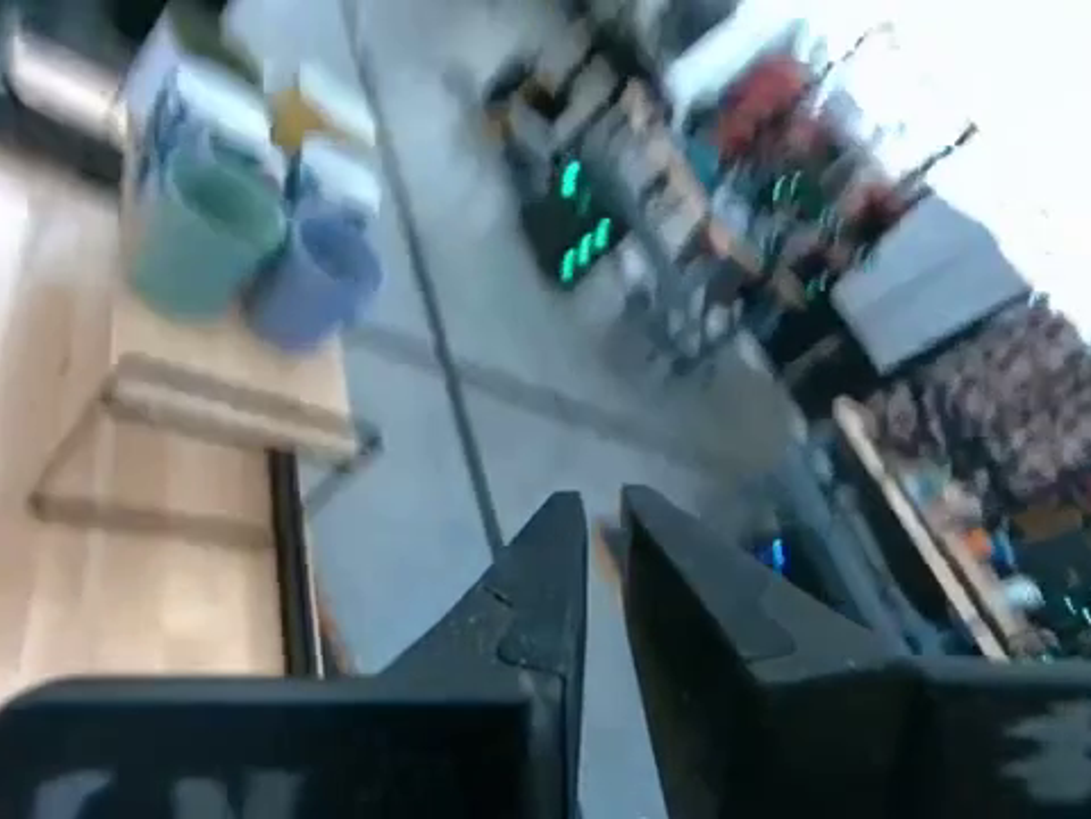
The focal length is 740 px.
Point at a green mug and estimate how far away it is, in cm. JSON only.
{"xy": [212, 235], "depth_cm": 51.1}
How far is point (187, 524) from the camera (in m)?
0.634
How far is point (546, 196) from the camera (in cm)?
387.5
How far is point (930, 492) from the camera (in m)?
2.756
